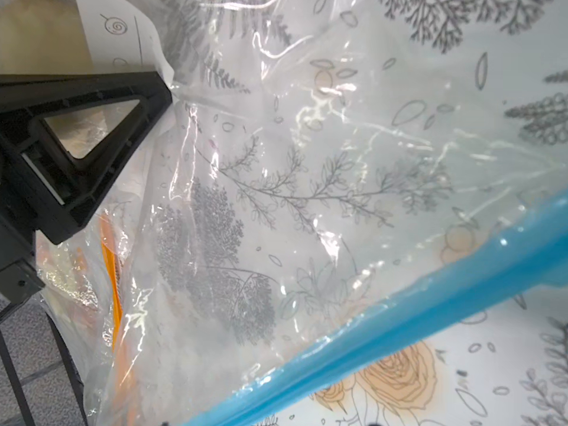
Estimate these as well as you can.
Query: Distance of point (64, 394) from the lens? Measure in centimetres.
Result: About 71.6 cm from the camera.
Query: Tell me the distance from the camera to point (49, 106). Measure in centimetres.
Result: Roughly 16.9 cm.
Query: Is the distance from the camera to point (504, 374) smaller than the distance from the camera to point (41, 140)? Write 1 for yes and 0 for no.
Result: 1
Query: Give me the depth of point (302, 195). Measure in centimetres.
Result: Estimated at 15.5 cm.
Query: how far between point (41, 140) and point (451, 370)
Measure in centimetres.
Result: ~18.2 cm
Query: Looking at this photo, is point (451, 370) or point (78, 77) farther from where the picture was taken?
Result: Probably point (78, 77).
Query: how far between point (49, 106) and point (302, 195)
Measure in centimetres.
Result: Somewhere around 11.7 cm.
